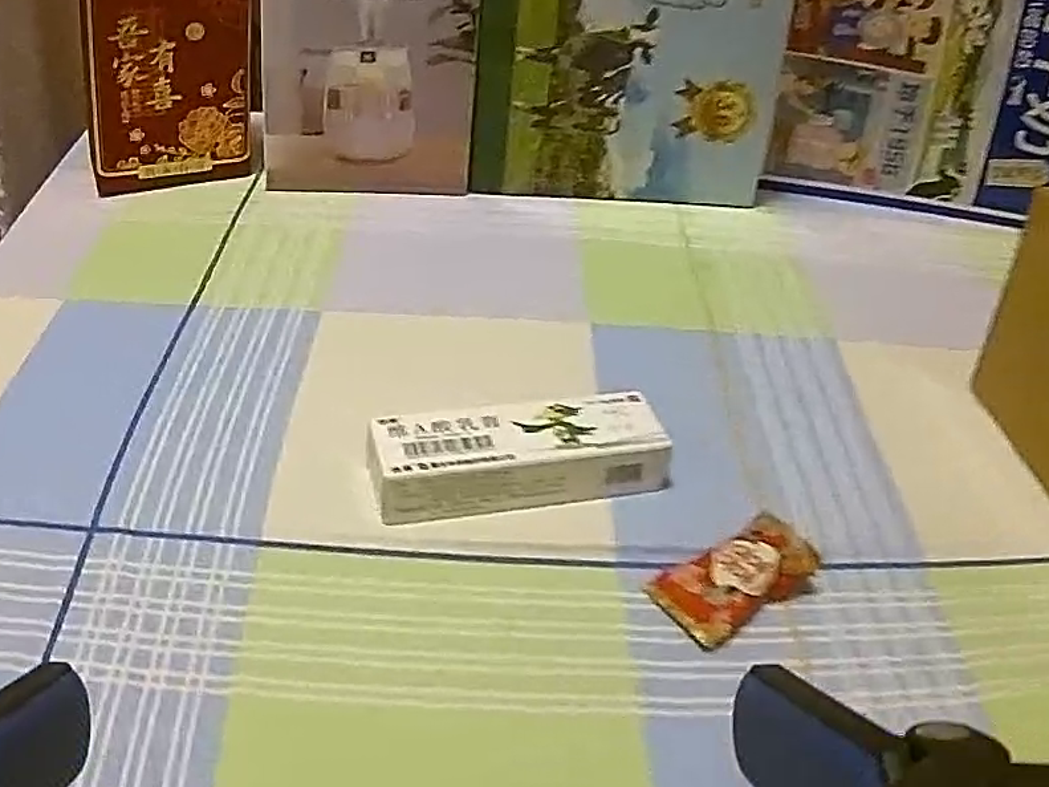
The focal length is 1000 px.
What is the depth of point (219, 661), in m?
0.352
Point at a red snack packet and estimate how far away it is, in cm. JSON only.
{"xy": [715, 593], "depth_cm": 37.5}
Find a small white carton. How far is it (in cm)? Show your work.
Position in the image: (472, 461)
Endpoints: (372, 472), (668, 435)
Apparent span = √((668 - 372)² + (472 - 435)²) = 298 px
Actual span ≈ 12.9 cm
Depth = focal length · actual span / apparent span = 1000 · 12.9 / 298 = 43.3 cm
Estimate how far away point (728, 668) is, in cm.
35.6
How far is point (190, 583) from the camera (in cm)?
38.0
